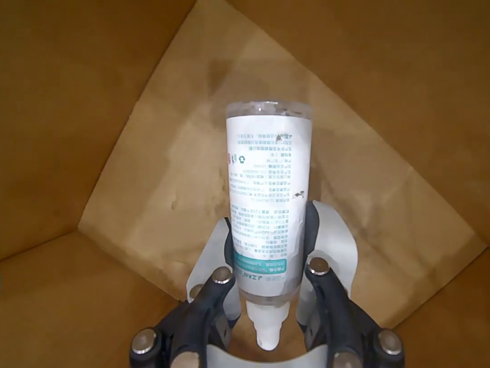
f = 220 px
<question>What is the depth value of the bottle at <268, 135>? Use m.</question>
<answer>0.082 m</answer>
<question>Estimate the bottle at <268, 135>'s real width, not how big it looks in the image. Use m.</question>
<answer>0.034 m</answer>
